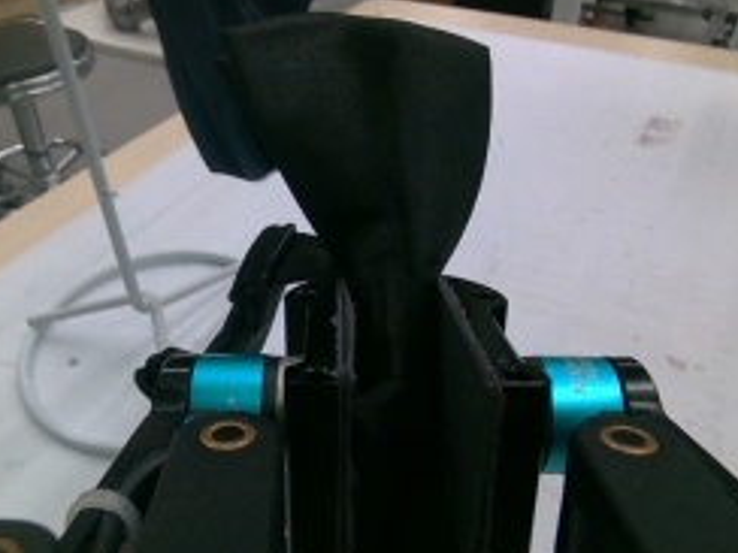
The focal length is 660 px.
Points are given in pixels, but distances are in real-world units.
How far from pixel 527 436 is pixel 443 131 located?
4.4 centimetres

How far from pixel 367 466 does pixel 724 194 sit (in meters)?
0.416

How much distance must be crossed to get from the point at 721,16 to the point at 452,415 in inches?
104.81

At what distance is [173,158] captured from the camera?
1.488 ft

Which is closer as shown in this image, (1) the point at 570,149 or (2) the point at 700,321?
(2) the point at 700,321

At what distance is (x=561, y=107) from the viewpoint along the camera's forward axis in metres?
0.522

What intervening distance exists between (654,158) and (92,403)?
38.9cm

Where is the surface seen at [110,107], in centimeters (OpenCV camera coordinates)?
(-79.3, -51.8, 197.8)

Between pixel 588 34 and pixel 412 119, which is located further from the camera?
pixel 588 34

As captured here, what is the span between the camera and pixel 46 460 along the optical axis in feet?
0.856

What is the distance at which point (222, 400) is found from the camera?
0.241 feet

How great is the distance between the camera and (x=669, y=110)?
521mm

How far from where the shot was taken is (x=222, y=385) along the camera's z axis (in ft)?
0.243

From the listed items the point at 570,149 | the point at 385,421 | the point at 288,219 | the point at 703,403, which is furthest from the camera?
the point at 570,149

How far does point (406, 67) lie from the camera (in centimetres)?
9.3

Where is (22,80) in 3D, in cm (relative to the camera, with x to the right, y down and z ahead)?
(-61.6, -34.9, 113.7)

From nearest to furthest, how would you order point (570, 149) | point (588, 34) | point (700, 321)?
point (700, 321), point (570, 149), point (588, 34)

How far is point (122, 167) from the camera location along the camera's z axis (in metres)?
0.474

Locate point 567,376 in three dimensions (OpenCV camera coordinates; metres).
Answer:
(0.023, 0.012, 0.077)

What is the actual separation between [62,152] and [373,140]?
5.338ft

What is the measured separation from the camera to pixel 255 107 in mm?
87

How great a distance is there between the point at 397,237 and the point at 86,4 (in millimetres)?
3020

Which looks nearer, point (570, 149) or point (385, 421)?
point (385, 421)
